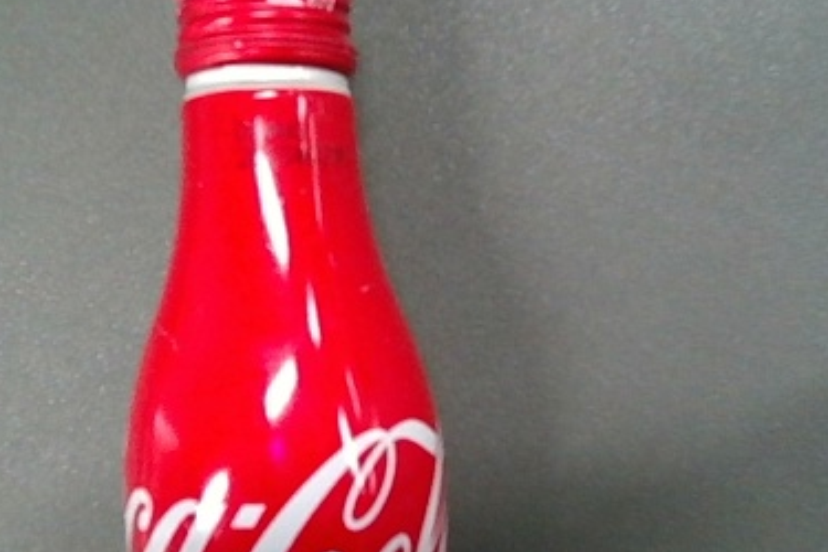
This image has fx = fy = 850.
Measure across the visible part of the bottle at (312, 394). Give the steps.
Real size ≈ 4.4 cm
Endpoints: (134, 407), (429, 387)
Size in the image = √((429 - 134)² + (407 - 387)²) = 296 px
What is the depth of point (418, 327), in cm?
15.9
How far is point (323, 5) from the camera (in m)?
0.12
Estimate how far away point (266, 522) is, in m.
0.11
